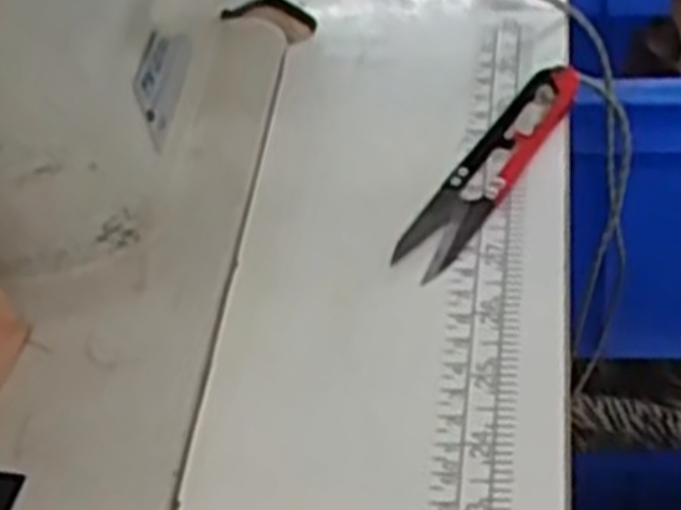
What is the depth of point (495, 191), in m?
0.406
